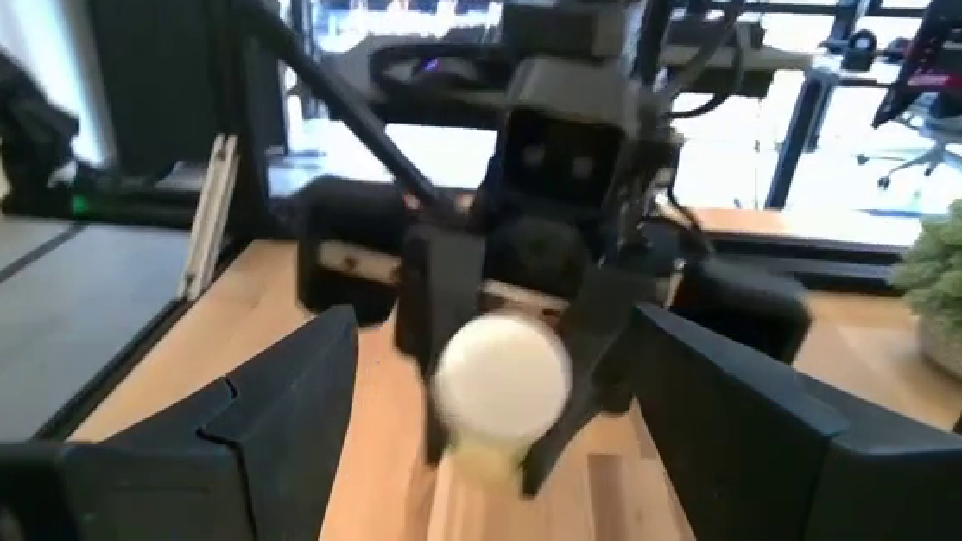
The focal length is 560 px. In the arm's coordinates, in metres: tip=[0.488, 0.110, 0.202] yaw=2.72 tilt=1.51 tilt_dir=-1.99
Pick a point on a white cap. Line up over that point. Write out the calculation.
White cap: pixel (499, 377)
Going straight down, the gripper lands at: (495, 361)
Error right in the picture: about 0.001 m
Error up in the picture: about -0.002 m
Picture right, in the arm's axes = (cos(yaw), sin(yaw)) = (cos(2.72), sin(2.72)) = (-0.912, 0.409)
Picture up, in the arm's axes = (-sin(yaw), cos(yaw)) = (-0.409, -0.912)
Move = error right * picture right + error up * picture up = 0.001 * (-0.912, 0.409) + (-0.002) * (-0.409, -0.912) = (0.000, 0.002) m
New position = tip + move = (0.488, 0.110) + (0.000, 0.002) = (0.488, 0.112) m
Distance to move = sqrt(0.000^2 + 0.002^2) = 0.002 m
Lined up before moving (within 0.02 m)? 0.002 < 0.02, so yes
